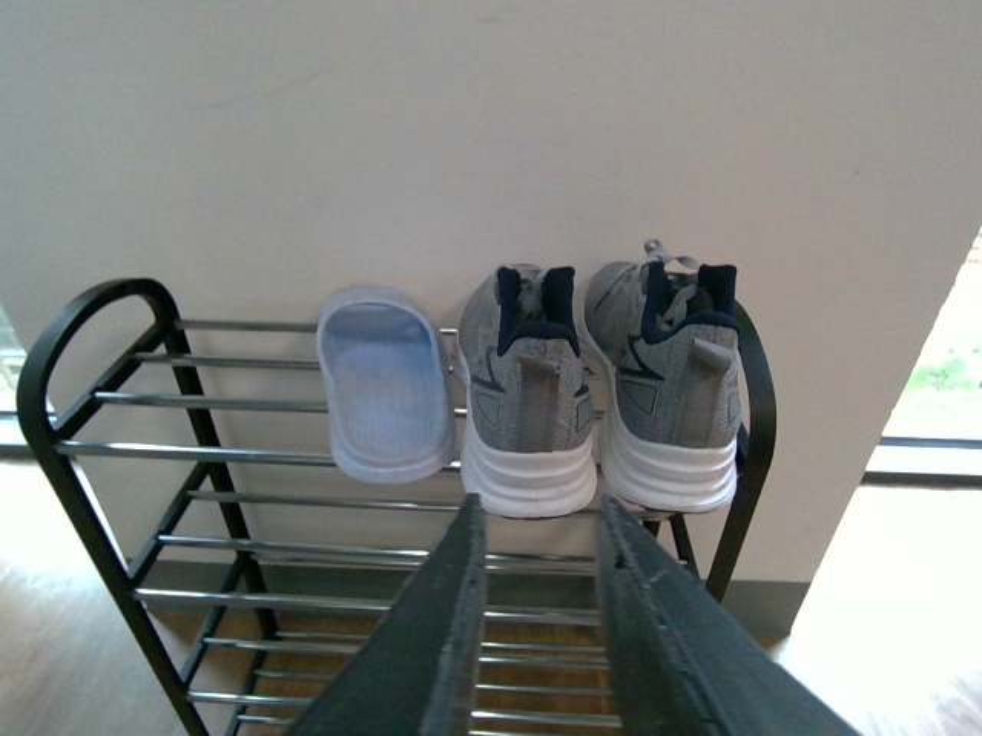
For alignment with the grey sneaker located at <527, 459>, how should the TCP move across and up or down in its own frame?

Move 0.010 metres to the right and 0.128 metres down.

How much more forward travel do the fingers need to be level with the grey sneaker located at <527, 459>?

0.179 metres more.

